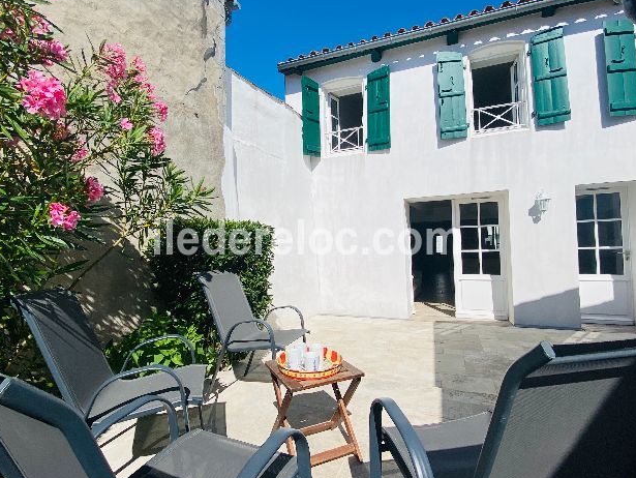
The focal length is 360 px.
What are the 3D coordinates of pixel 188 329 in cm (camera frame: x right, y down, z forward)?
(-132, 92, 366)

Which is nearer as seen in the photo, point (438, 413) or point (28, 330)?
point (28, 330)

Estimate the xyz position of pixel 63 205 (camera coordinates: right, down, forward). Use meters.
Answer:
(-1.43, -0.19, 1.99)

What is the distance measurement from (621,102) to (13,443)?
740 cm

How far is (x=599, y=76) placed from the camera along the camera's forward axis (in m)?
5.67

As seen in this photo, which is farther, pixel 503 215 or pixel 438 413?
pixel 503 215

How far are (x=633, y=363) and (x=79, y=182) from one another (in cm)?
279

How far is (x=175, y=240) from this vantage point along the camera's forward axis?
12.9 feet

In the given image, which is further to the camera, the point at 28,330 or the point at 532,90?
the point at 532,90

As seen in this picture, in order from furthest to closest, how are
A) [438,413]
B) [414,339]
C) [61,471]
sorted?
[414,339] > [438,413] > [61,471]

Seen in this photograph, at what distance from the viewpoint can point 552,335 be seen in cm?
542

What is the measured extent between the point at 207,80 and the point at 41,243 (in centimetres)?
376

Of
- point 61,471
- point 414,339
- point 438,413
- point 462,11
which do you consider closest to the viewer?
point 61,471

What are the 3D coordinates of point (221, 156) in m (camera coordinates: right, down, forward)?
(-1.36, -1.16, 5.08)

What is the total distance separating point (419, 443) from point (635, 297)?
6525 mm

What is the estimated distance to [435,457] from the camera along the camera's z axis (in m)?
1.51

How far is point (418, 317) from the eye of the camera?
6912 mm

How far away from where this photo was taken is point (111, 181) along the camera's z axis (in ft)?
11.7

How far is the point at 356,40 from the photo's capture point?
6901 mm

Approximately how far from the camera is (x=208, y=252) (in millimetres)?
3929

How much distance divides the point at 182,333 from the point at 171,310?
17.0 inches

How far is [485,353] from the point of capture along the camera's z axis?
4.53 meters

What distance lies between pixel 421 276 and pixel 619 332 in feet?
13.8
